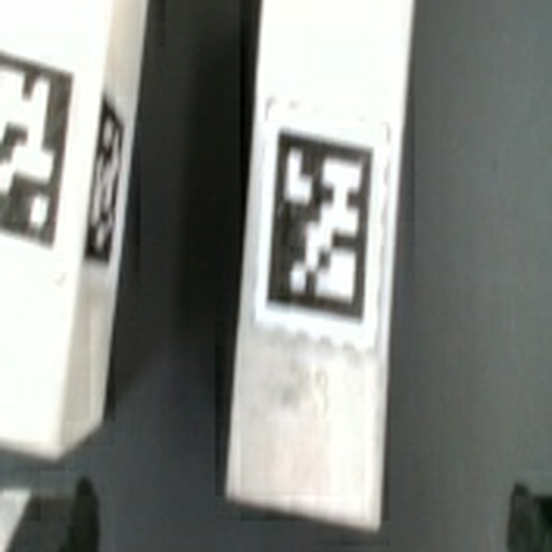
If you stretched a string from the point at [54, 478] straight to the point at [185, 525], how long would it be? Tell me briefly. Answer: Around 0.033 m, point to point.
If you stretched a string from the point at [266, 88] straight to the point at [38, 138], how long would it be? Tell me briefly. Answer: Around 0.045 m, point to point.
If you stretched a string from the point at [254, 57] straight to the point at [166, 456], how long would it be? Tell me briefly. Answer: Around 0.063 m, point to point.
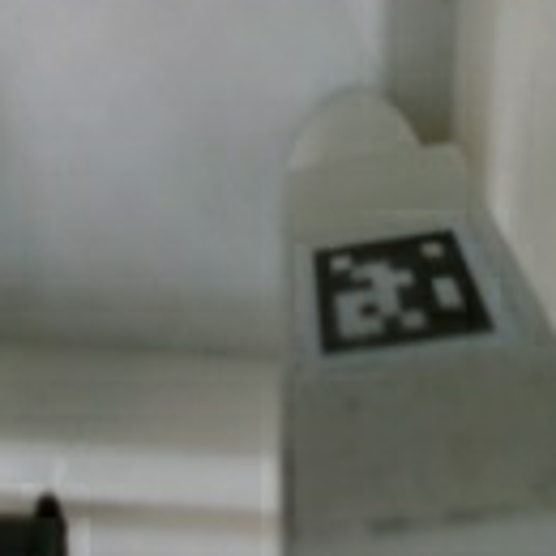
If you stretched a string from the point at [263, 498] straight to the point at [53, 369], how long would it be? Tell me briefly. Answer: Around 0.049 m, point to point.
If you stretched a string from the point at [344, 314] straight to the point at [190, 340], how long would it be? Tell me briefly. Answer: Around 0.071 m, point to point.
If you stretched a string from the point at [553, 545] straight to the point at [271, 275], how long would it be? Tell me briefly. Answer: Around 0.093 m, point to point.
